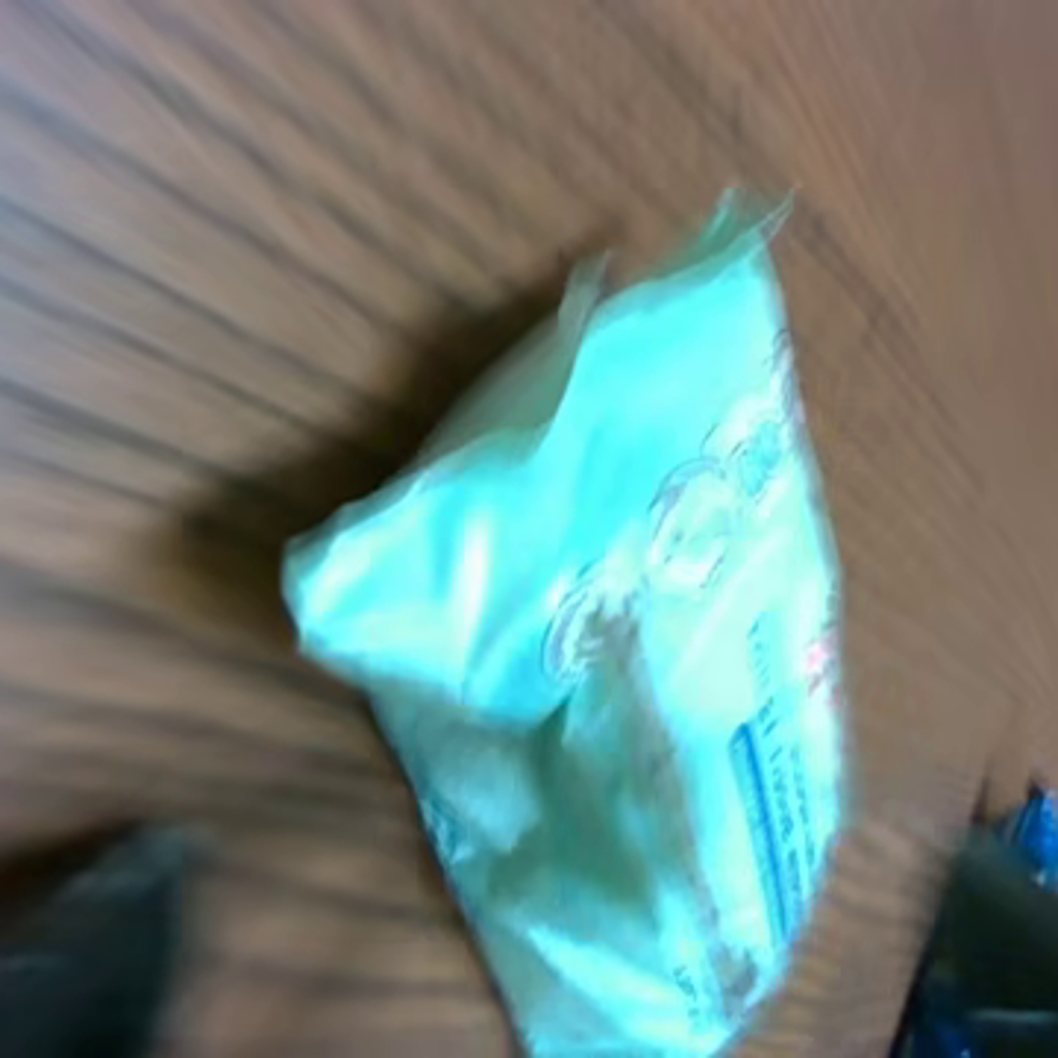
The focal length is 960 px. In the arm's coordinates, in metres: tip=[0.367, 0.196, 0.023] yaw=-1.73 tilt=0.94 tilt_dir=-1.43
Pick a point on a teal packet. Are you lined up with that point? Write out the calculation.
Teal packet: at (568, 601)
Where the gripper would land, going straight down: (328, 781)
Gap right in the picture ≈ 0.005 m
Gap up in the picture ≈ 0.027 m
Picture right, in the arm's axes = (cos(yaw), sin(yaw)) = (cos(-1.73), sin(-1.73)) = (-0.159, -0.987)
Picture up, in the arm's axes = (-sin(yaw), cos(yaw)) = (0.987, -0.159)
Move = gap right × picture right + gap up × picture up = 0.005 × (-0.159, -0.987) + 0.027 × (0.987, -0.159) = (0.026, -0.009) m
Target = tip + move = (0.367, 0.196) + (0.026, -0.009) = (0.393, 0.187) m
Length of the move = √(0.026² + (-0.009)²) = 0.028 m
Lined up (within 0.02 m)? 0.028 ≥ 0.02, so no
